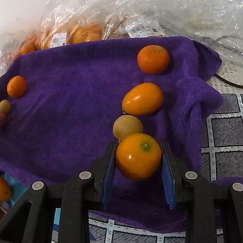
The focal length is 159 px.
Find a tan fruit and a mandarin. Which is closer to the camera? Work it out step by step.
Tan fruit: at (127, 127), depth ≈ 13.4 cm
Mandarin: at (153, 59), depth ≈ 18.6 cm
Compare the depths: 13.4 < 18.6
Closer to the camera: tan fruit
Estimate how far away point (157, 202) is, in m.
0.108
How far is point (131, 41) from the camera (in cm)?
20.9
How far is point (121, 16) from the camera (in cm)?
25.4
